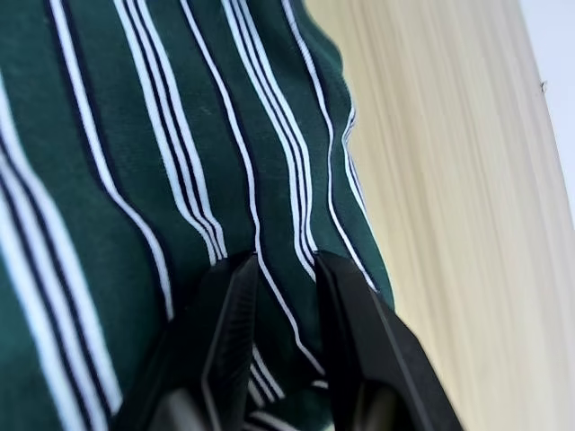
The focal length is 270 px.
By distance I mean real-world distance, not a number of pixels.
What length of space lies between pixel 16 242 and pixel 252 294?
6.1 centimetres

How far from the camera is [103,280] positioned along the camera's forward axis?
69mm

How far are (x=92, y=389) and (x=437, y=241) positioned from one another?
20.4 centimetres

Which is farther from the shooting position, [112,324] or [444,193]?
[444,193]

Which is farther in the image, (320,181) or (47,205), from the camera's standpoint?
(320,181)

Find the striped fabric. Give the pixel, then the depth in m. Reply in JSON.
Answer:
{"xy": [136, 136], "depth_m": 0.080}

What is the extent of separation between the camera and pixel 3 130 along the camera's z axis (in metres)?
0.061

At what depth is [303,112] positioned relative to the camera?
12.4 centimetres

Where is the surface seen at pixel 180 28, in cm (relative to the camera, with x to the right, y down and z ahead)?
(-3.8, -7.2, 9.7)

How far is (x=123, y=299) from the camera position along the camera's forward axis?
0.233 feet

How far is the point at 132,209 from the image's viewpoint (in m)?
0.076

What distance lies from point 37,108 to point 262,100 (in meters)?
0.074

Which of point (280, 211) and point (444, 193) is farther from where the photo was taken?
point (444, 193)

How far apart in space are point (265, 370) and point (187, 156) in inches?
2.99

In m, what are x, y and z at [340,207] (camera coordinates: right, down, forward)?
(0.026, -0.012, 0.132)

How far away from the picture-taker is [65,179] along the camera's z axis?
0.067 meters

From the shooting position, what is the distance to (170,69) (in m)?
0.093

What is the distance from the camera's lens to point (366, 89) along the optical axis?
0.554 ft
